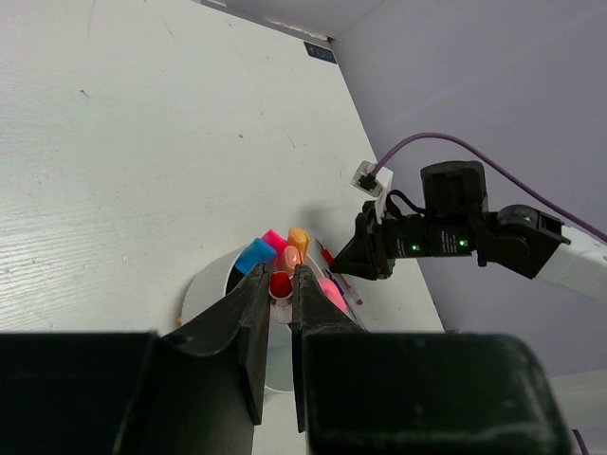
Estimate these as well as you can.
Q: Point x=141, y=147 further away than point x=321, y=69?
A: No.
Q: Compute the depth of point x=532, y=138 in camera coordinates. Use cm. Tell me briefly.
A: Roughly 69.7 cm.
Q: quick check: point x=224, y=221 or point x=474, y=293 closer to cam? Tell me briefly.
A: Point x=224, y=221, by the look of it.
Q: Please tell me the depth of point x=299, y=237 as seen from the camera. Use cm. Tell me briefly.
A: Roughly 36.5 cm from the viewpoint.
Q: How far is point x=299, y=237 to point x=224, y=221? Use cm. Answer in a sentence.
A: I get 13.6 cm.
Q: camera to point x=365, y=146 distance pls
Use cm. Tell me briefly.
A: Roughly 80.7 cm from the viewpoint.
